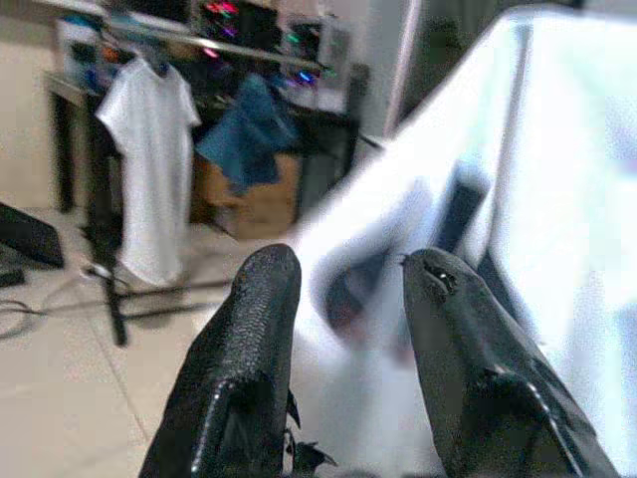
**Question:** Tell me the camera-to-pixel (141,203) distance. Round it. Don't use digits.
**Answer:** One hundred eight centimetres

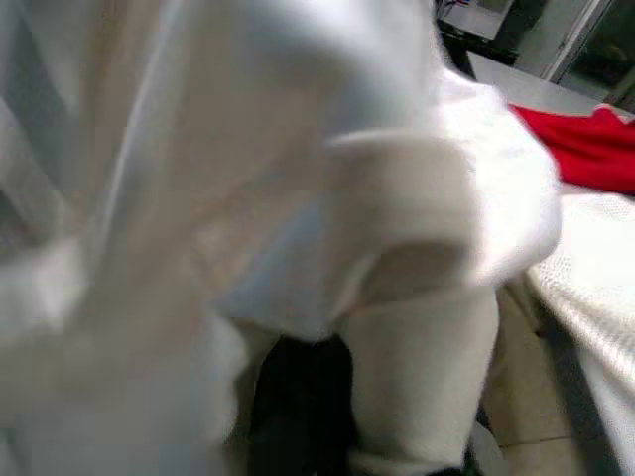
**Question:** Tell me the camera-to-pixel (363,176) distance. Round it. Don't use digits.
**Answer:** Seven centimetres

